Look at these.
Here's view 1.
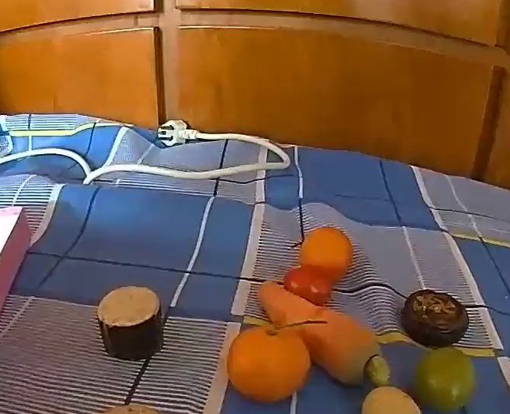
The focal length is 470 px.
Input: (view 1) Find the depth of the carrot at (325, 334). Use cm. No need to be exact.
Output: Seen from the camera, the carrot at (325, 334) lies at a depth of 23 centimeters.
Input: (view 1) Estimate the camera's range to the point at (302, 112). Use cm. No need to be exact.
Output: The point at (302, 112) lies at roughly 55 centimeters from the camera.
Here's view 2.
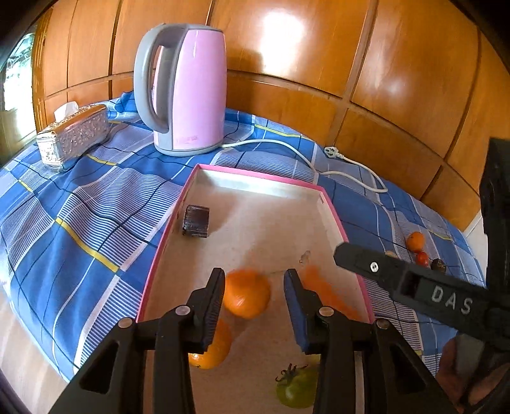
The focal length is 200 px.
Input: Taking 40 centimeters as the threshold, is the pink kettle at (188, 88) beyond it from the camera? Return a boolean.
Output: false
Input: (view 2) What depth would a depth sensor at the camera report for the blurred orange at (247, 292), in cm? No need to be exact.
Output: The blurred orange at (247, 292) sits 13 centimeters from the camera.
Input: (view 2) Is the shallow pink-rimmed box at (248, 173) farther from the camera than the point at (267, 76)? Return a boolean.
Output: false
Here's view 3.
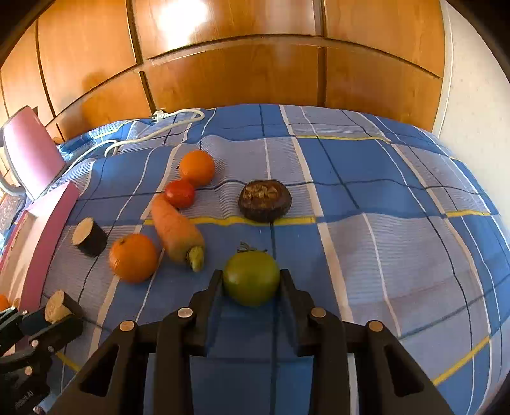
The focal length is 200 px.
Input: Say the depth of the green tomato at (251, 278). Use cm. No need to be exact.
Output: The green tomato at (251, 278) lies at roughly 10 centimeters from the camera.
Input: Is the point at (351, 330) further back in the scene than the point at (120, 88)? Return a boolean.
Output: false
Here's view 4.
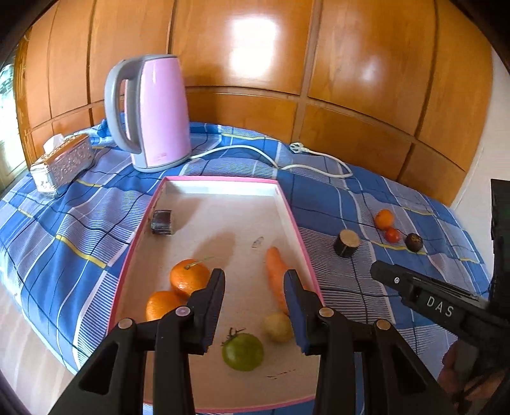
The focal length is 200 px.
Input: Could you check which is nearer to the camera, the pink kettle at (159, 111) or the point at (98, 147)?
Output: Comparing the pink kettle at (159, 111) and the point at (98, 147), the smaller distance from the camera belongs to the pink kettle at (159, 111).
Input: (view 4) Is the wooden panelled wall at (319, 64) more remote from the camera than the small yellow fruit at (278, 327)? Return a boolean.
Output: true
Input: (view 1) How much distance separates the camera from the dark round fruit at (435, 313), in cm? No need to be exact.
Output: The camera is separated from the dark round fruit at (435, 313) by 26 centimeters.
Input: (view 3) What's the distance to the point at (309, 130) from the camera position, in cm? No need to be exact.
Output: Measured from the camera, the point at (309, 130) is 27 centimeters away.
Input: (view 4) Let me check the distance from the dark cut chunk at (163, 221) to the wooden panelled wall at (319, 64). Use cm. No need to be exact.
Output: The distance of the dark cut chunk at (163, 221) from the wooden panelled wall at (319, 64) is about 51 centimeters.
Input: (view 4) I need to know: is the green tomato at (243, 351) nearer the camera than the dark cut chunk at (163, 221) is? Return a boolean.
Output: true
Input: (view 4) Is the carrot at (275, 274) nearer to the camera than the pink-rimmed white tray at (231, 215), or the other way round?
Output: Of the two, the pink-rimmed white tray at (231, 215) and the carrot at (275, 274), the one nearest the camera is the carrot.
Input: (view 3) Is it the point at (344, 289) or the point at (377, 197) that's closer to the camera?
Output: Between the point at (344, 289) and the point at (377, 197), the one more in the foreground is the point at (344, 289).
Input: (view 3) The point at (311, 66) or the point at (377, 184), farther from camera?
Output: Looking at the point at (311, 66) and the point at (377, 184), the one further back is the point at (311, 66).
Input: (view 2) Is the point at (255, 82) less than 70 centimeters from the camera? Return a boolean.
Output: true
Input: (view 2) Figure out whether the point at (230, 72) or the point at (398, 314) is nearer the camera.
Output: Out of the point at (398, 314) and the point at (230, 72), closest to the camera is the point at (398, 314).
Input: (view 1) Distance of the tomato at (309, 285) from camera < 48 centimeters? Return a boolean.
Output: true
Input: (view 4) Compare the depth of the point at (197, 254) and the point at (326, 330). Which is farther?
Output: Comparing the point at (326, 330) and the point at (197, 254), the more distant object is the point at (197, 254).
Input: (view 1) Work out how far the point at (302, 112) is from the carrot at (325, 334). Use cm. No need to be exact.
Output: The straight-line distance between the point at (302, 112) and the carrot at (325, 334) is 36 centimeters.
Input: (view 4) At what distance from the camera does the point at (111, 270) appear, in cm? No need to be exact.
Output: The point at (111, 270) is at a depth of 18 centimeters.
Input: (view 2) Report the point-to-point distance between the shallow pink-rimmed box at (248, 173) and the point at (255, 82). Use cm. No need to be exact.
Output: Between the shallow pink-rimmed box at (248, 173) and the point at (255, 82), the distance is 32 centimeters.
